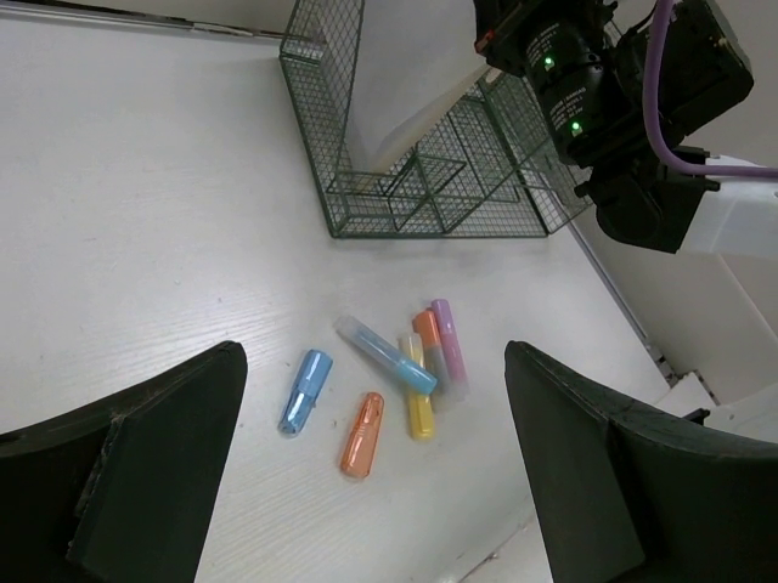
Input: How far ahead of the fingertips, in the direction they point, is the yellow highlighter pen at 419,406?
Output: Roughly 5.6 inches.
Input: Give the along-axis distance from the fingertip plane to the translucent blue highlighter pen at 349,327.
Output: About 8.3 inches along the axis.
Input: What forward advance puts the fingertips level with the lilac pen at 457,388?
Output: That'd be 7.0 inches.
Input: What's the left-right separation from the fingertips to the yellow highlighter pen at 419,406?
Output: Around 1.4 inches right.
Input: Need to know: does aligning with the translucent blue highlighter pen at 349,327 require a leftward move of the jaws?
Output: yes
